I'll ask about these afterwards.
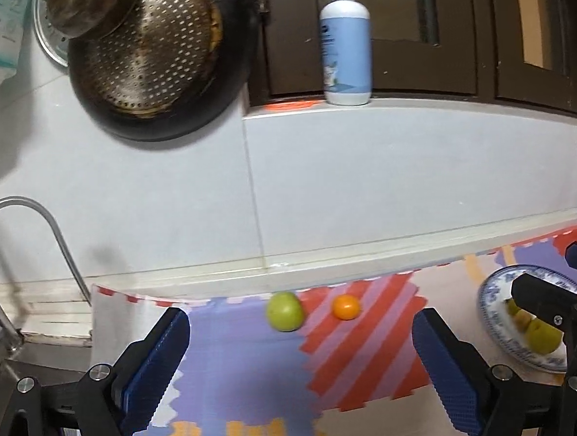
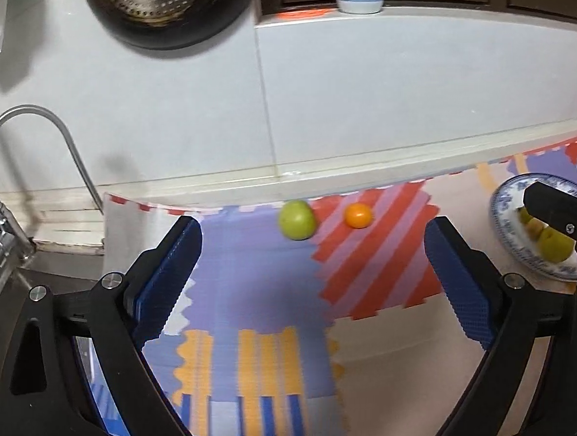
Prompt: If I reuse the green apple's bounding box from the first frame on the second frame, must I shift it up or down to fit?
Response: Up.

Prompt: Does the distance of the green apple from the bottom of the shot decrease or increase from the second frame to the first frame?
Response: Decrease.

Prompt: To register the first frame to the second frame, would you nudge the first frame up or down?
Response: Up.

